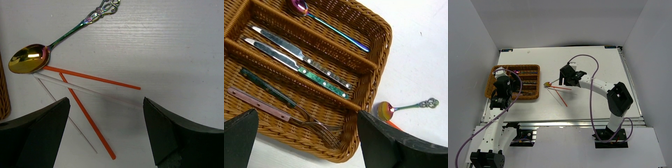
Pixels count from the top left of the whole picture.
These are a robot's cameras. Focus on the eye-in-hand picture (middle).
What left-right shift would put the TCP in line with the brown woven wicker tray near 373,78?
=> Right 11.7 cm.
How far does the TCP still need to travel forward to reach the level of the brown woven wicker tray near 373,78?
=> ~15.2 cm.
